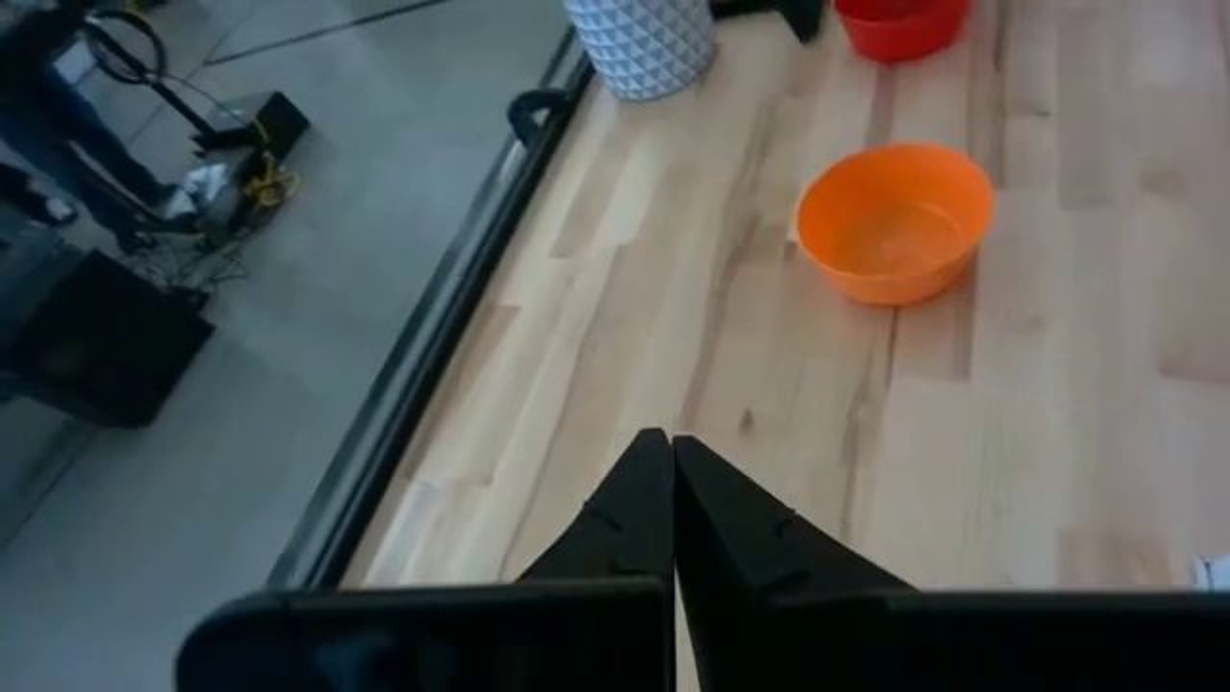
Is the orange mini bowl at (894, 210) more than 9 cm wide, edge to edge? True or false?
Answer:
true
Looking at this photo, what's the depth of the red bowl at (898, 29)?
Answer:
50.9 cm
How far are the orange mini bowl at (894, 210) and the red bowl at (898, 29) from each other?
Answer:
17.6 cm
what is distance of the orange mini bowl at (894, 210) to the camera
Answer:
45.1 cm
